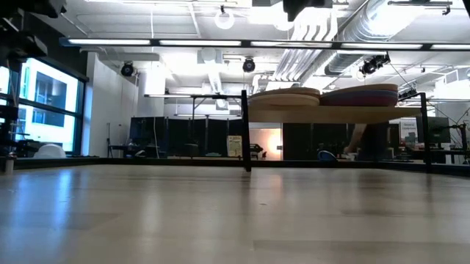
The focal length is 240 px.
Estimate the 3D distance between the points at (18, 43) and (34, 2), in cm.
5.6
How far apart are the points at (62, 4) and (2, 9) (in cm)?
6.2
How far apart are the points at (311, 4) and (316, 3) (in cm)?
0.9
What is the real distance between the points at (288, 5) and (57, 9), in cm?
30.6
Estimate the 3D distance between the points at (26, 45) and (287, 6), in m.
0.38
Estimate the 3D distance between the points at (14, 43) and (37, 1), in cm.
6.1
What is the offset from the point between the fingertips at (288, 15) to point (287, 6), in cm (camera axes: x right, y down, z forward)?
-0.5, -0.6, -1.1
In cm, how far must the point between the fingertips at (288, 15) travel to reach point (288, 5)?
1.5
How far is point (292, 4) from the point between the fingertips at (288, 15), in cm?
1.7
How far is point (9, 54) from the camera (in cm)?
34.1
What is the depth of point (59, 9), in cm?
30.6
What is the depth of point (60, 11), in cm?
31.0
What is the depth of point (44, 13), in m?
0.30
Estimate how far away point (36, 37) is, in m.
0.32
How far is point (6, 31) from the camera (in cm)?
28.0
